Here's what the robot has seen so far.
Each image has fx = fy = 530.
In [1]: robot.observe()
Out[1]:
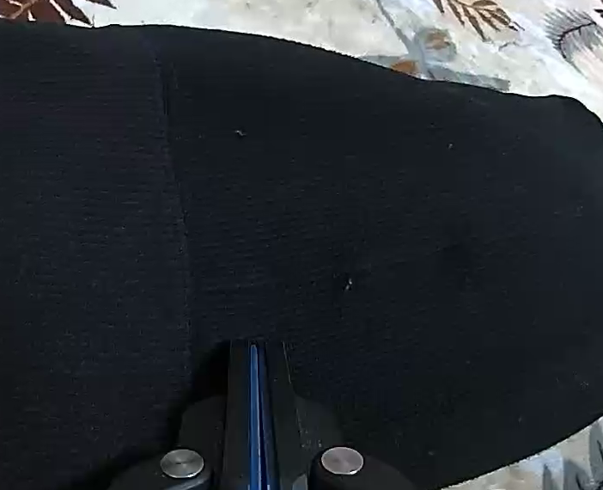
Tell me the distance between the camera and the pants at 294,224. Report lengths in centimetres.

About 13.5 cm

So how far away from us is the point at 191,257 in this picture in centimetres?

About 11.9 cm

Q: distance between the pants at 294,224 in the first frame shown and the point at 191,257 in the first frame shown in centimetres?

About 2.9 cm

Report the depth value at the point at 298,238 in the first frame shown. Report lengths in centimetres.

About 13.5 cm

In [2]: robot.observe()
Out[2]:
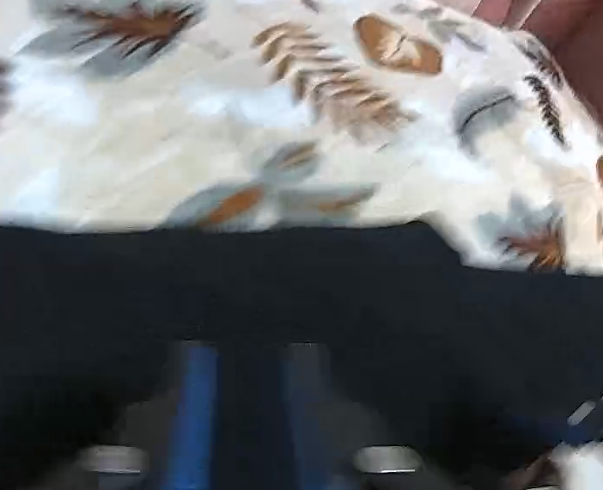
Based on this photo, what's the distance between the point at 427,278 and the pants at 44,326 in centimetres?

About 19.6 cm

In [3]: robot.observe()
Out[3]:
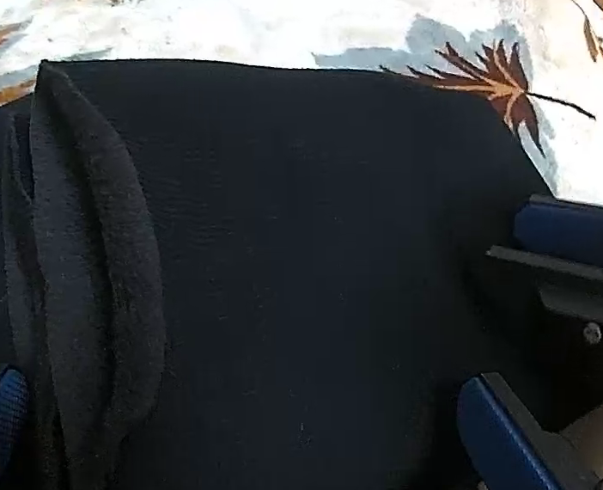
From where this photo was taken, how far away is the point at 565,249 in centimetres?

About 14.8 cm

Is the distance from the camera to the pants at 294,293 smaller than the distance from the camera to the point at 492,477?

No

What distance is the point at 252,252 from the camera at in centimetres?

About 11.7 cm

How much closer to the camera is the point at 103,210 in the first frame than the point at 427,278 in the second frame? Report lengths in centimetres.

18.0 cm

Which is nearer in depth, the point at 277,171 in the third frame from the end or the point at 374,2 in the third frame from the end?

The point at 277,171 in the third frame from the end

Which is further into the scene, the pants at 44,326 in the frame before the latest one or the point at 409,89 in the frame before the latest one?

The point at 409,89 in the frame before the latest one

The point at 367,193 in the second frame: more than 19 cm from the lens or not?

Yes

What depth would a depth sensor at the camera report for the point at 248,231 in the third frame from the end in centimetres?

About 12.9 cm

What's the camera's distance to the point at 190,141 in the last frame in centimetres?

About 12.2 cm

